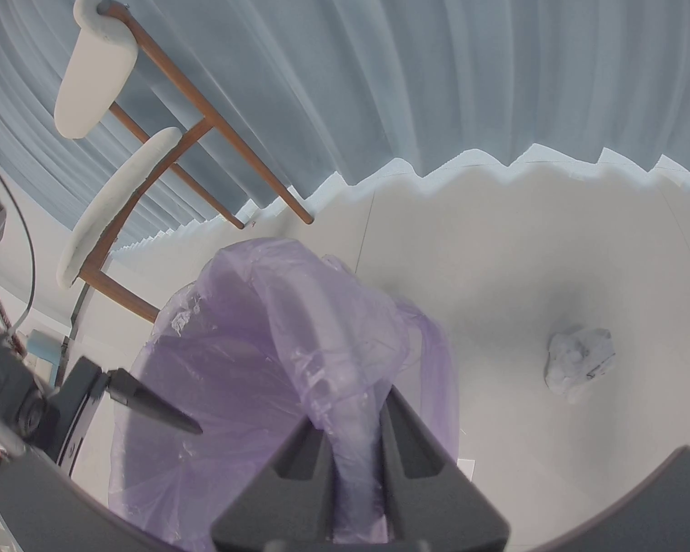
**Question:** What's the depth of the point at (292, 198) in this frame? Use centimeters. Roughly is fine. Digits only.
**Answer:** 61

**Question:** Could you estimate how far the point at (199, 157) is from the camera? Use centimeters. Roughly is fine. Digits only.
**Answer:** 67

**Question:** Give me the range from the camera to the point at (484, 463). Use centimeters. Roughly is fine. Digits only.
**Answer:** 25

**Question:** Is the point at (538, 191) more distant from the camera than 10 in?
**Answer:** yes

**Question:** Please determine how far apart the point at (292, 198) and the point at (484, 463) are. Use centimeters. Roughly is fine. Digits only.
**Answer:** 69

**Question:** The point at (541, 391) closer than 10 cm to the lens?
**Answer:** no

